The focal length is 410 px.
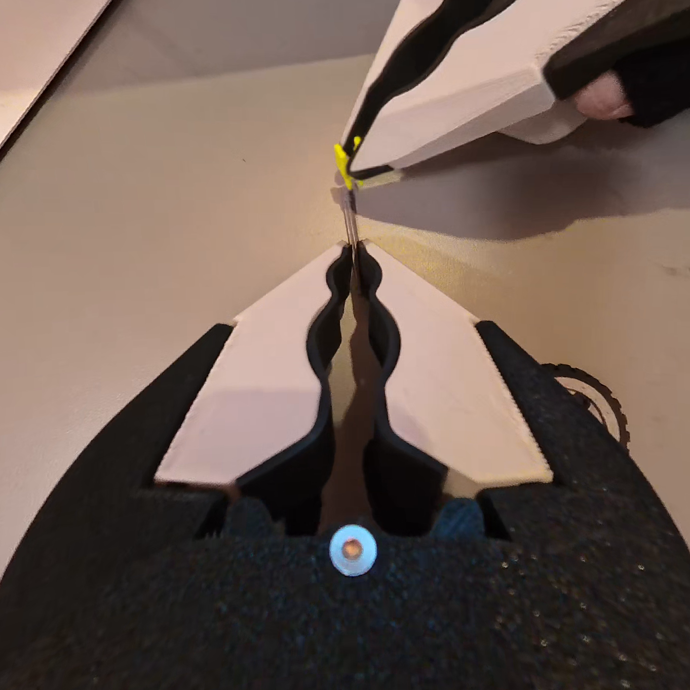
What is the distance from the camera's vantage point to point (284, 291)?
0.106 m

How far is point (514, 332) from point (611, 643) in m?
0.115

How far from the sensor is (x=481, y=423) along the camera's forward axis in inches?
2.89

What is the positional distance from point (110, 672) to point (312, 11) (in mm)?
201

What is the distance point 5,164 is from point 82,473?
0.152m

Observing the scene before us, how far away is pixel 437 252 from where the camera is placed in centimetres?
15.1

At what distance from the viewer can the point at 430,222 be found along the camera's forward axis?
0.151m

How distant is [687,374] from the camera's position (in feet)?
0.488

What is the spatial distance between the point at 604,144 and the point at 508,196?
4.6 cm

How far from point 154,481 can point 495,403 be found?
0.194 feet

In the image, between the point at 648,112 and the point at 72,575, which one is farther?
the point at 648,112

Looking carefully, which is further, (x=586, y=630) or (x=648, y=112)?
(x=648, y=112)

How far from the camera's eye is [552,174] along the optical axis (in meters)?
0.150

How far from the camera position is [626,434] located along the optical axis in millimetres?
143

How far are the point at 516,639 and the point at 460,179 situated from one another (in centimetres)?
14.4

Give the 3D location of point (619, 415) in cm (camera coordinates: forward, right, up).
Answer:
(14.3, 9.7, -2.3)

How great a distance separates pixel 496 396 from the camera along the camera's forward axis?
0.078 metres

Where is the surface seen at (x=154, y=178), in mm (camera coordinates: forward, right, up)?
(153, -73, 66)

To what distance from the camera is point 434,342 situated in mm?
90

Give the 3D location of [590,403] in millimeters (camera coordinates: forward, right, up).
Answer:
(145, 88, -19)
